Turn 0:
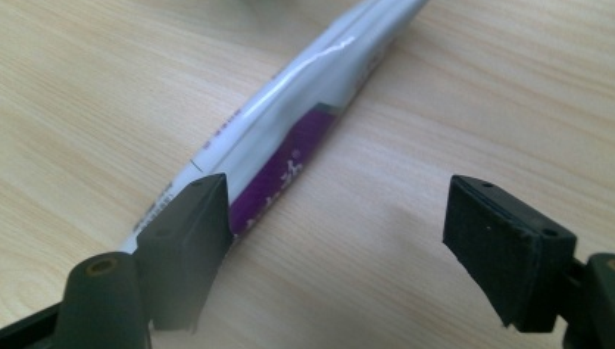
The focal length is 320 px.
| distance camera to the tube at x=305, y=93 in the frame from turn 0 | 12.2 cm |
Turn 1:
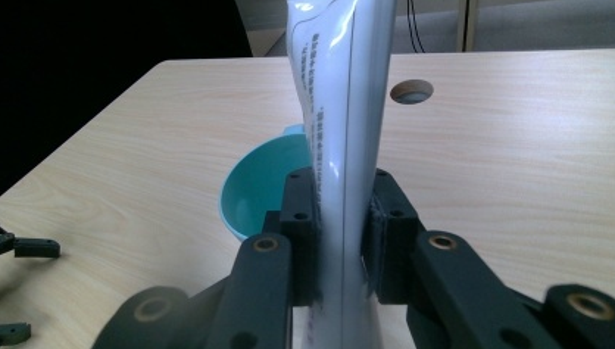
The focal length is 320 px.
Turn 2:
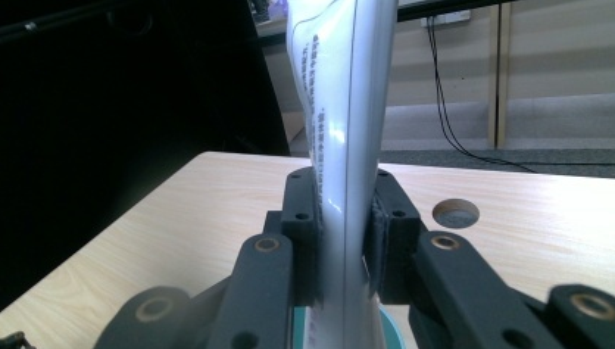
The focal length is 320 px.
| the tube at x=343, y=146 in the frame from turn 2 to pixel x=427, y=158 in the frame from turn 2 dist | 154.1 cm |
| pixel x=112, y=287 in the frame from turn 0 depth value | 5.7 cm |
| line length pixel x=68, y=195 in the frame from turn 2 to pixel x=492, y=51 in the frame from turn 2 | 160.6 cm |
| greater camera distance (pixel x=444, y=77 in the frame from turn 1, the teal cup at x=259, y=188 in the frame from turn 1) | Pixel x=444, y=77 in the frame from turn 1 |
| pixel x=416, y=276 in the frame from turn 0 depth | 13.3 cm |
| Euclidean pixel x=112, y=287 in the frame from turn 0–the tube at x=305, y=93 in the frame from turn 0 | 8.9 cm |
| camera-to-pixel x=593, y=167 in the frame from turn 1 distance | 25.5 cm |
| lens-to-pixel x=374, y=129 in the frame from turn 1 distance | 8.0 cm |
